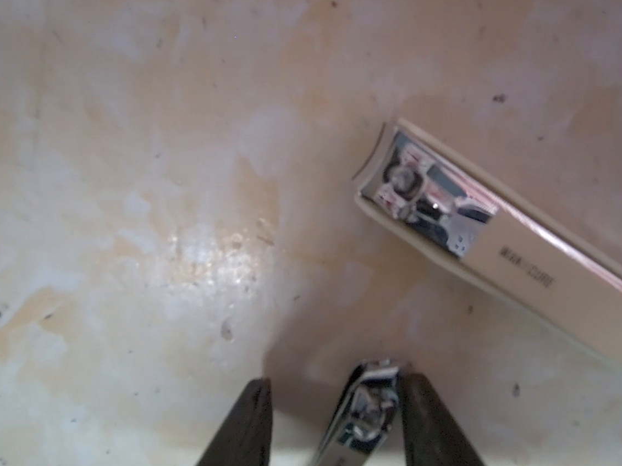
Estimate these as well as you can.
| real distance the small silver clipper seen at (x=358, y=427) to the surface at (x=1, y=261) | 4.0 in |
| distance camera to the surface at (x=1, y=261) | 4.0 in |
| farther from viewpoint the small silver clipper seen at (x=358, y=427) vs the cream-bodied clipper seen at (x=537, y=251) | The small silver clipper |
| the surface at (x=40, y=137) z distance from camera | 3.5 in |
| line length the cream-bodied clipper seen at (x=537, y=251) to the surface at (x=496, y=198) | 0.5 in |
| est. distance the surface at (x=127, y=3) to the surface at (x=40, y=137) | 1.5 in |
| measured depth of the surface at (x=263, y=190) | 3.5 in |
